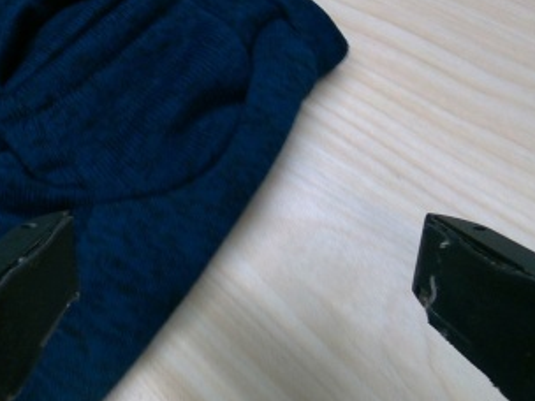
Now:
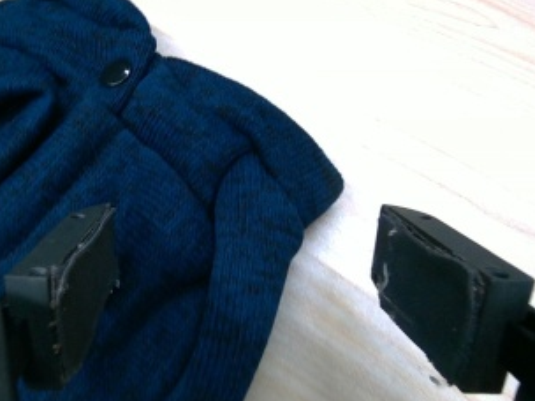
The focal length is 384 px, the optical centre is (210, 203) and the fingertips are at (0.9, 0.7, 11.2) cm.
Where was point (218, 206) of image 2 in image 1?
[256, 44]
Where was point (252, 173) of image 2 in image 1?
[281, 27]
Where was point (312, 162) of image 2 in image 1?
[326, 26]
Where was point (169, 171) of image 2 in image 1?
[221, 22]
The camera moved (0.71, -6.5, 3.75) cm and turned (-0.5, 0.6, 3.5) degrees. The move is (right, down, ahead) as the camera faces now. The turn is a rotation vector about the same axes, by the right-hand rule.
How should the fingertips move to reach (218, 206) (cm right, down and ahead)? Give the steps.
Match in image 1: (256, 44)
Lens distortion: small
With the camera's turn undone = (256, 44) rotated by (0.5, -0.6, -3.5) degrees = (242, 38)
Disparity in y = 38 - 206 = -168 px
Pixels from centre = 38 - 203 = -165 px
Depth = (focal length · move down - pixels from centre · move ahead) / disparity = (384 · (-6.5) - (-165) · 3.75) / (-168) = (-2496 - (-618.75)) / (-168) = -1877.25 / (-168) = 11.2 cm
Right of the camera = (x - centre x) · depth / focal length = (218 - 210) · 11.2 / 384 = 0.2 cm
Down from the camera = (y - centre y) · depth / focal length = (206 - 203) · 11.2 / 384 = 0.1 cm
Offset = (right, down, depth) - fingertips = (0.2, 0.1, 11.2) - (0.9, 0.7, 11.2) = (-0.7, -0.6, 0.0) cm
If I closed now, would that point be between the fingertips? yes
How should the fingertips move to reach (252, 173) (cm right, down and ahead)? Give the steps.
Match in image 1: (281, 27)
Lens distortion: small
With the camera's turn undone = (281, 27) rotated by (0.5, -0.6, -3.5) degrees = (266, 19)
Disparity in y = 19 - 173 = -154 px
Pixels from centre = 19 - 203 = -184 px
Depth = (focal length · move down - pixels from centre · move ahead) / disparity = (384 · (-6.5) - (-184) · 3.75) / (-154) = (-2496 - (-690)) / (-154) = -1806 / (-154) = 11.7 cm
Right of the camera = (x - centre x) · depth / focal length = (252 - 210) · 11.7 / 384 = 1.3 cm
Down from the camera = (y - centre y) · depth / focal length = (173 - 203) · 11.7 / 384 = -0.9 cm
Offset = (right, down, depth) - fingertips = (1.3, -0.9, 11.7) - (0.9, 0.7, 11.2) = (0.4, -1.6, 0.5) cm
If I closed now, would that point be between the fingertips? maybe
